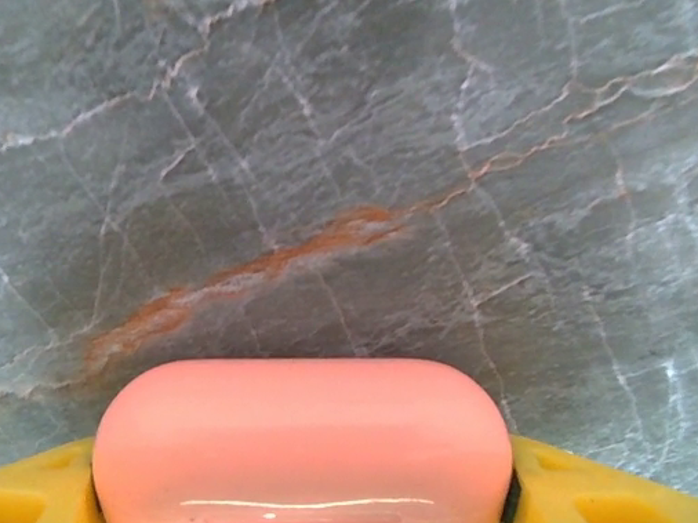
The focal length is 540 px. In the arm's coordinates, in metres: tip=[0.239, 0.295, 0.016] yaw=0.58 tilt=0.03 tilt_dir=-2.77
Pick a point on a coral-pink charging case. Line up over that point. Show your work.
Coral-pink charging case: pixel (251, 475)
Going straight down, the gripper lands at: (312, 463)
Error right in the image ~ -0.007 m
Error up in the image ~ 0.019 m, ignoring height (the point only appears below the landing spot because of the viewpoint)
Image right, in the arm's axes = (cos(yaw), sin(yaw)) = (cos(0.58), sin(0.58)) = (0.836, 0.548)
Image up, in the arm's axes = (-sin(yaw), cos(yaw)) = (-0.548, 0.836)
Move = error right * image right + error up * image up = -0.007 * (0.836, 0.548) + 0.019 * (-0.548, 0.836) = (-0.016, 0.012) m
New position = tip + move = (0.239, 0.295) + (-0.016, 0.012) = (0.223, 0.307) m
Length of the move = sqrt((-0.016)**2 + 0.012**2) = 0.02000 m
Lined up before the move (within 0.02 m)? 0.02000 >= 0.02, so no
